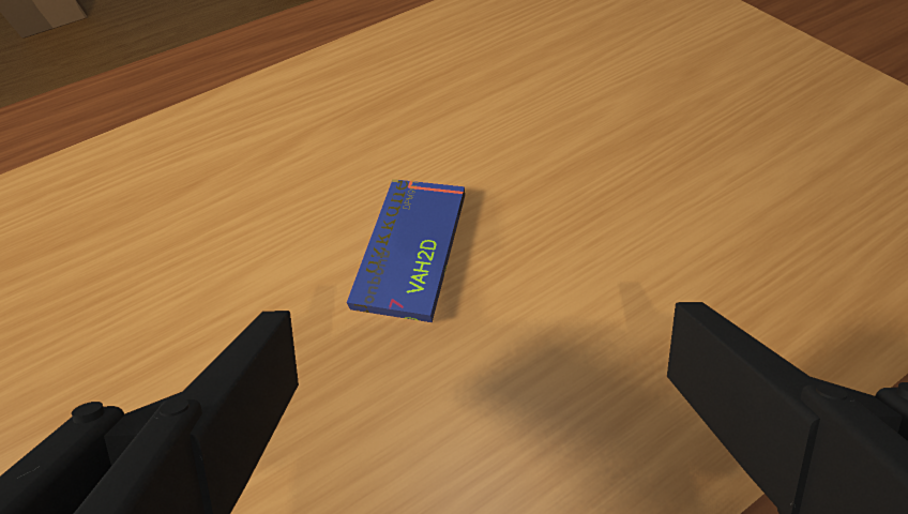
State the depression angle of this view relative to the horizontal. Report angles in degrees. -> 55°
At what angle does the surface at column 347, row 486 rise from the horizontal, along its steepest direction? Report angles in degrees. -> 0°
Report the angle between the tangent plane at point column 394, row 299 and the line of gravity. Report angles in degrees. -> 90°
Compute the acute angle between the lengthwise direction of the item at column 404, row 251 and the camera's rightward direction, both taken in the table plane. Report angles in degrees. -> 78°
